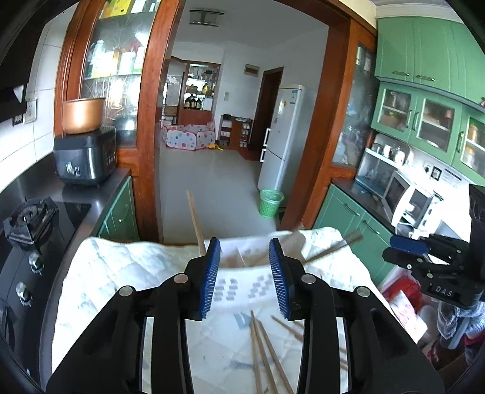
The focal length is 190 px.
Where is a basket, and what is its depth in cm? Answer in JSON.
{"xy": [272, 198], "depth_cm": 204.4}
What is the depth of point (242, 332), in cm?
27.6
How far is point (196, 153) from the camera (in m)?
3.60
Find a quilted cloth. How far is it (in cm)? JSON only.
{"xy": [103, 265], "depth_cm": 31.4}
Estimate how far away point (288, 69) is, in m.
2.68
